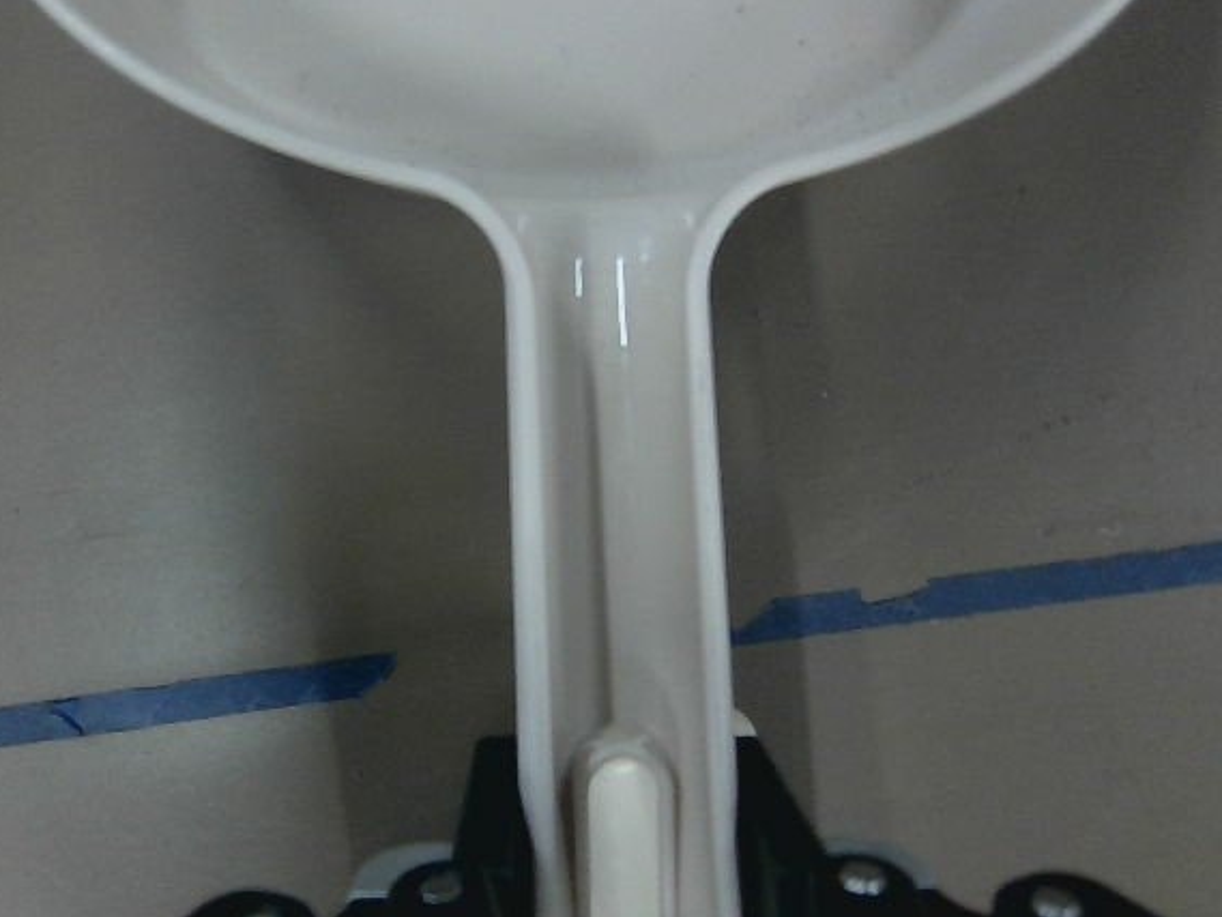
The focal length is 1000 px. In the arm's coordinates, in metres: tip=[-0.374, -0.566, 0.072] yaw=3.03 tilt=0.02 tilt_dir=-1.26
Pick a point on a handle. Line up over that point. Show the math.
Handle: pixel (623, 626)
Going straight down, the gripper lands at: (598, 657)
Gap right in the image ≈ 0.002 m
Gap up in the image ≈ 0.028 m
Image right, in the arm's axes = (cos(yaw), sin(yaw)) = (cos(3.03), sin(3.03)) = (-0.994, 0.111)
Image up, in the arm's axes = (-sin(yaw), cos(yaw)) = (-0.111, -0.994)
Move = gap right · image right + gap up · image up = 0.002 · (-0.994, 0.111) + 0.028 · (-0.111, -0.994) = (-0.005, -0.028) m
Target = tip + move = (-0.374, -0.566) + (-0.005, -0.028) = (-0.379, -0.594) m
Distance to move = √((-0.005)² + (-0.028)²) = 0.028 m
Lined up before moving (within 0.02 m)? 0.028 ≥ 0.02, so no
